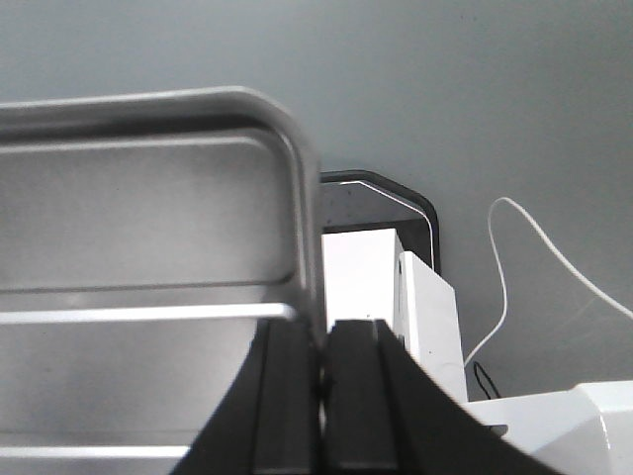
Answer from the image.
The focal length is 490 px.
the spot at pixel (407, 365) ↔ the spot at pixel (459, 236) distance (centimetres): 91.2
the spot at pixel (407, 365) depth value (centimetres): 9.5
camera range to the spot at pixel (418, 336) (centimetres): 60.1
